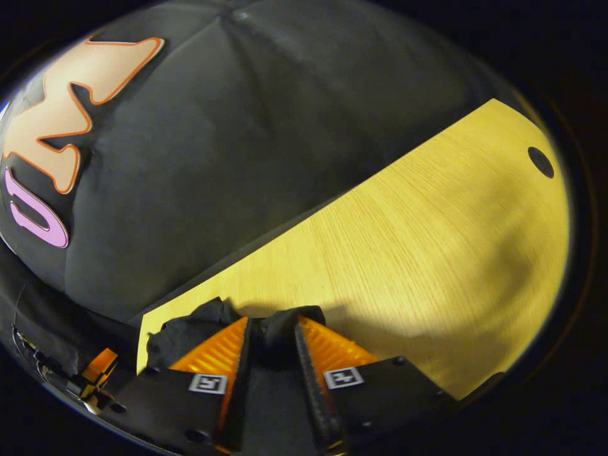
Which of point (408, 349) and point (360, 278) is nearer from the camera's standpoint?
point (408, 349)

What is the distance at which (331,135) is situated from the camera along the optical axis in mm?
271

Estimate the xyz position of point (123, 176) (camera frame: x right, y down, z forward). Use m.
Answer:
(-0.262, -0.100, 0.219)

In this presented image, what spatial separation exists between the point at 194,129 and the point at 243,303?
277 mm

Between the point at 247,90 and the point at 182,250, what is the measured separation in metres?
0.337

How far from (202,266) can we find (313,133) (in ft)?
1.180

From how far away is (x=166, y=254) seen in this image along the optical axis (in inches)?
13.72

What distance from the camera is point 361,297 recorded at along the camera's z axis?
18.7cm

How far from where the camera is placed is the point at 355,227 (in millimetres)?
238

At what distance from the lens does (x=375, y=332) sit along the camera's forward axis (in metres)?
0.158

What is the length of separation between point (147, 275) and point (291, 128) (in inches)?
18.41

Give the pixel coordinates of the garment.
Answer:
[184, 332]

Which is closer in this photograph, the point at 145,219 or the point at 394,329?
the point at 394,329

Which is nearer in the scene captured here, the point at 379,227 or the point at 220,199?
the point at 379,227

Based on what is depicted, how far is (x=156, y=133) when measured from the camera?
199 mm

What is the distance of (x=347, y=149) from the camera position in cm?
29.2

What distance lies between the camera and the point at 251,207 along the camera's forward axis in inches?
13.07

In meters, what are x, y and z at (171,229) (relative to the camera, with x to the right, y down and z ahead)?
(-0.229, -0.002, 0.312)
